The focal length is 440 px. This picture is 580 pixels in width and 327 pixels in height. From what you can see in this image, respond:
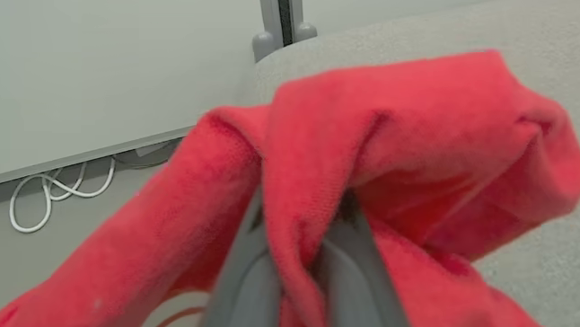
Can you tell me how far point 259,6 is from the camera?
0.734 meters

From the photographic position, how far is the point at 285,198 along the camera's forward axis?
0.075 m

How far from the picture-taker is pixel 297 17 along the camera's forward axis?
2.506ft

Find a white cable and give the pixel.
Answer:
(46, 193)

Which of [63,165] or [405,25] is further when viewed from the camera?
[63,165]

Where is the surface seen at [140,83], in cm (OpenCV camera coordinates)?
(-26.1, -14.1, 76.8)

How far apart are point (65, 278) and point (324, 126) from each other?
2.79 inches

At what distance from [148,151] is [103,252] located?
841 millimetres

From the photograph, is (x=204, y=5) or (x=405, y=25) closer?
(x=405, y=25)

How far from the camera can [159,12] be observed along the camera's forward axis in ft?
2.278

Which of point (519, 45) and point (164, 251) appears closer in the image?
point (164, 251)

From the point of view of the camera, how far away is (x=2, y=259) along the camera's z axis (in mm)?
768

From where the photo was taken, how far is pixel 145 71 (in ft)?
2.476

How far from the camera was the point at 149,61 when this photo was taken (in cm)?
74.5

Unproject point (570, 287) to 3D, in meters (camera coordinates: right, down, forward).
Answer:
(0.153, 0.068, 0.233)

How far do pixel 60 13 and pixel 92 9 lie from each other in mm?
46

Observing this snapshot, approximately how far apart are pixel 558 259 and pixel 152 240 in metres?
0.240

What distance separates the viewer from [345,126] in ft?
0.250
